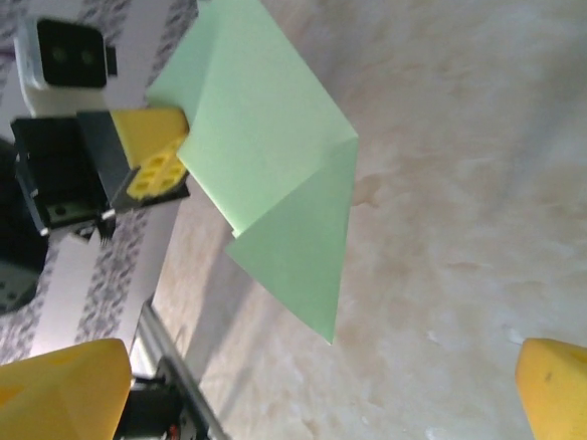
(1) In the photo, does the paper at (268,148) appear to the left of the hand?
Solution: yes
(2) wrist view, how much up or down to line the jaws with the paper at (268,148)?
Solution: up by 0.4 inches
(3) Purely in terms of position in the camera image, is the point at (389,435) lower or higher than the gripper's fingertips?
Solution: lower
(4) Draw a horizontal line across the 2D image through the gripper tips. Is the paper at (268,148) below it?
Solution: no
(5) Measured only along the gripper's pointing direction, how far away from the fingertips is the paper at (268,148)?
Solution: 5.2 inches
